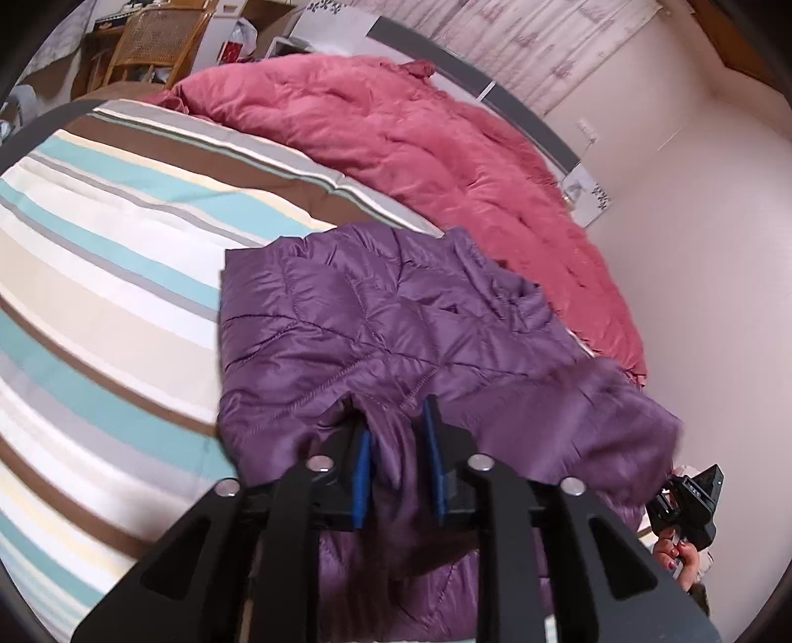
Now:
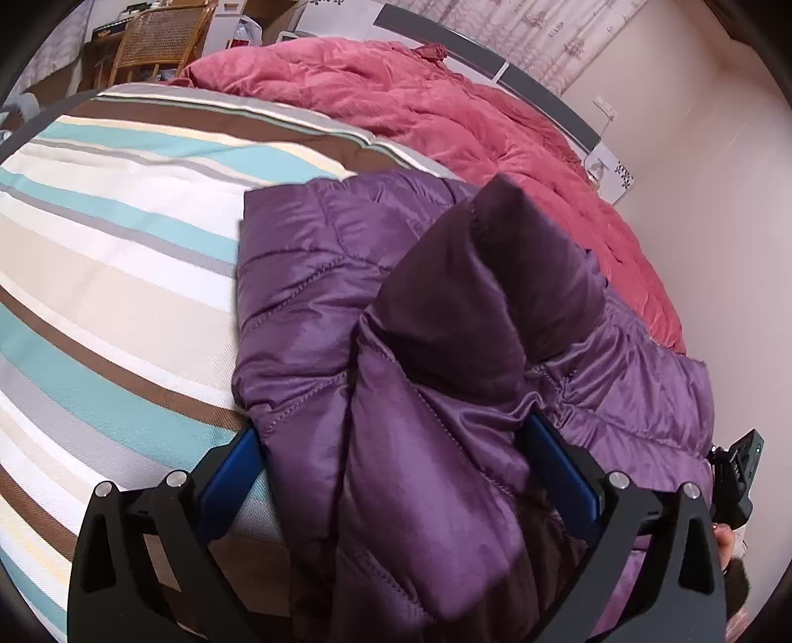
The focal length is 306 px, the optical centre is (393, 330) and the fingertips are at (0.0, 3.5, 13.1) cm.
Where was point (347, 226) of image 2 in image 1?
[301, 293]
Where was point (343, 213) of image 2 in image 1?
[299, 281]
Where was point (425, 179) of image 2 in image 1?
[377, 232]
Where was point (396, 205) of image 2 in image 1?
[345, 263]
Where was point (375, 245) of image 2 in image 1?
[320, 311]
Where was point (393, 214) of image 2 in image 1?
[339, 279]
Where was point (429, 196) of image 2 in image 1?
[377, 250]
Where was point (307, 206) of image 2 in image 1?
[273, 275]
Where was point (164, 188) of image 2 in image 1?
[157, 234]
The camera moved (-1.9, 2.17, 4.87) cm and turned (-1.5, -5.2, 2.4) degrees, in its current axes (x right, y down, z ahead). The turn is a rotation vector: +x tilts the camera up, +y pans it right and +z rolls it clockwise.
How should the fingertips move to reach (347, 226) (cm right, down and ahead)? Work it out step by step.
Same point in image 1: (301, 293)
Lens distortion: small
Corrected for the turn = (301, 293) rotated by (1.5, 5.2, -2.4) degrees = (329, 289)
Disparity in y = 289 − 226 = 63 px
Pixels from centre = 289 − 330 = -41 px
Depth = (focal length × move down − pixels from centre × move ahead) / disparity = (306 × 2.17 − (-41) × 4.87) / 63 = (664.02 − (-199.67)) / 63 = 863.69 / 63 = 13.7 cm
Right of the camera ≈ -2.2 cm
Down from the camera ≈ -4.9 cm
Offset = (right, down, depth) − fingertips = (-2.2, -4.9, 13.7) − (0.0, 3.5, 13.1) = (-2.2, -8.4, 0.6) cm
Between the fingers? no
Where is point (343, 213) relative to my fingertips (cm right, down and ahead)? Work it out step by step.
Same point in image 1: (299, 281)
Lens distortion: too large to triangulate
Depth by eye ≈ 14.4 cm
Right of the camera ≈ -2.5 cm
Down from the camera ≈ -5.9 cm
Offset = (right, down, depth) − fingertips = (-2.5, -5.9, 14.4) − (0.0, 3.5, 13.1) = (-2.5, -9.4, 1.3) cm
Between the fingers? no
